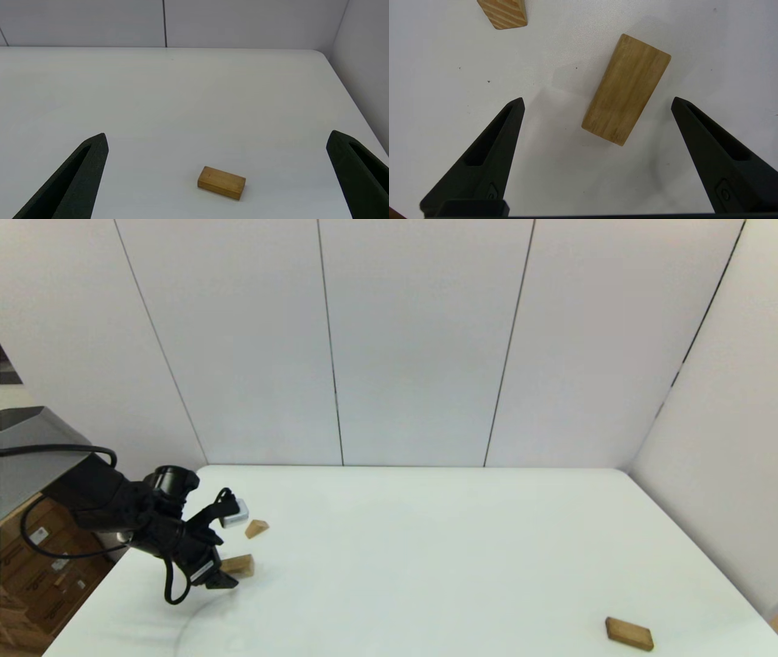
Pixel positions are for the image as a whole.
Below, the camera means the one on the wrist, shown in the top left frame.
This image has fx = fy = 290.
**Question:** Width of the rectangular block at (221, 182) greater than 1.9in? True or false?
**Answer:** False

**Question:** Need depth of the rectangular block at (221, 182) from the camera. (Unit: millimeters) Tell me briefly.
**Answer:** The rectangular block at (221, 182) is at a depth of 355mm.

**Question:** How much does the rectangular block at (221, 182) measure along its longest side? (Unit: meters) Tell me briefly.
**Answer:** The length of the rectangular block at (221, 182) is about 0.057m.

